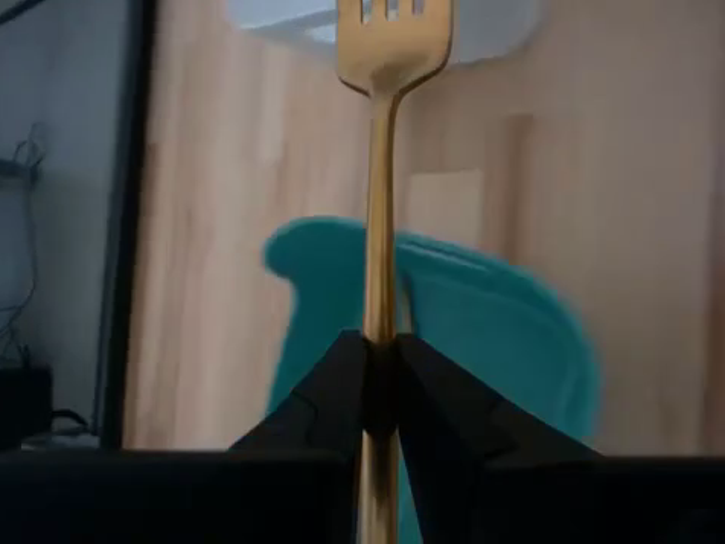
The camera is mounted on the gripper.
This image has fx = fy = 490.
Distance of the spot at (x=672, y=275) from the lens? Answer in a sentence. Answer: From the lens, the spot at (x=672, y=275) is about 20.3 cm away.
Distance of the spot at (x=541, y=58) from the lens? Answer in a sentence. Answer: From the lens, the spot at (x=541, y=58) is about 23.8 cm away.
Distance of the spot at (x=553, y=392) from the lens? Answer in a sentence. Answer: From the lens, the spot at (x=553, y=392) is about 22.2 cm away.
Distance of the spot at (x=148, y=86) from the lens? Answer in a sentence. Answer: From the lens, the spot at (x=148, y=86) is about 41.2 cm away.
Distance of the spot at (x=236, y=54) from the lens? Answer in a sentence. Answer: From the lens, the spot at (x=236, y=54) is about 35.8 cm away.
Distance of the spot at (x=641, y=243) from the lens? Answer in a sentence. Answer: From the lens, the spot at (x=641, y=243) is about 21.0 cm away.
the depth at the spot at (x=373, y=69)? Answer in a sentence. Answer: The camera sees the spot at (x=373, y=69) at a depth of 11.0 cm.
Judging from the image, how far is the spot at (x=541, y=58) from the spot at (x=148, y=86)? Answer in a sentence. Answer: The direct distance between the spot at (x=541, y=58) and the spot at (x=148, y=86) works out to 32.4 cm.
